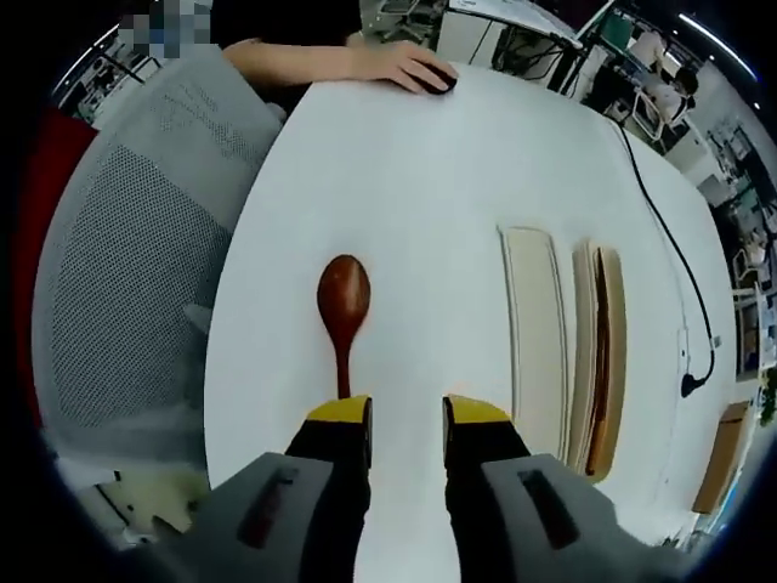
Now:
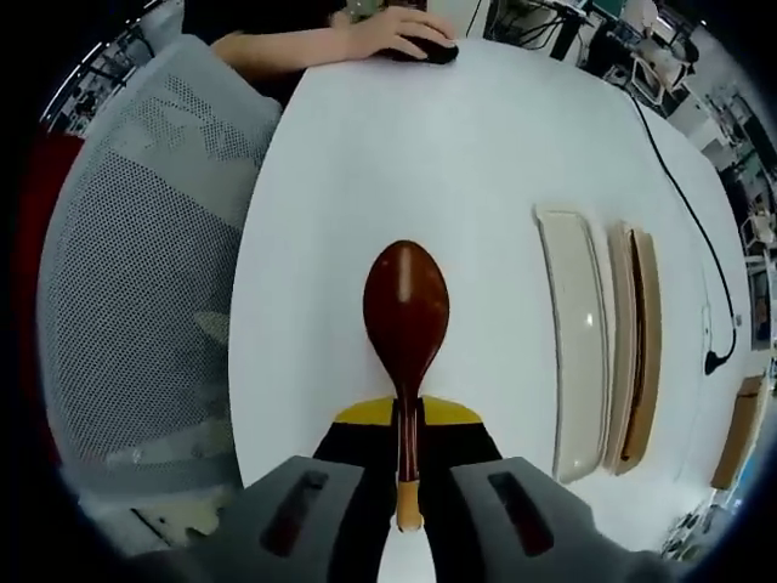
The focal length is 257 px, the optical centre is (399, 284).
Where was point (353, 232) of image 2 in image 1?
[330, 237]
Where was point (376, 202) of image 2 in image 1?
[353, 212]
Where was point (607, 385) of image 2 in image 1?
[567, 398]
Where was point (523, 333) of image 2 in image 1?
[478, 339]
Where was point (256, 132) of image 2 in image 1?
[258, 138]
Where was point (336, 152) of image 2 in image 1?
[324, 165]
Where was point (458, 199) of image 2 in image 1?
[427, 214]
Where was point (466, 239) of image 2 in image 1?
[430, 250]
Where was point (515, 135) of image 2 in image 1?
[490, 158]
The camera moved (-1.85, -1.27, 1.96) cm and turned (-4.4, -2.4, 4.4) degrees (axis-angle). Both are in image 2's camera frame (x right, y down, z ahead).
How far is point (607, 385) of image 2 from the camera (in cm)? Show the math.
Match in image 1: (567, 398)
Lens distortion: too large to triangulate
Depth ≈ 15.5 cm
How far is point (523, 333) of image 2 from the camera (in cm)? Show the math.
Match in image 1: (478, 339)
Lens distortion: too large to triangulate
Depth ≈ 16.8 cm
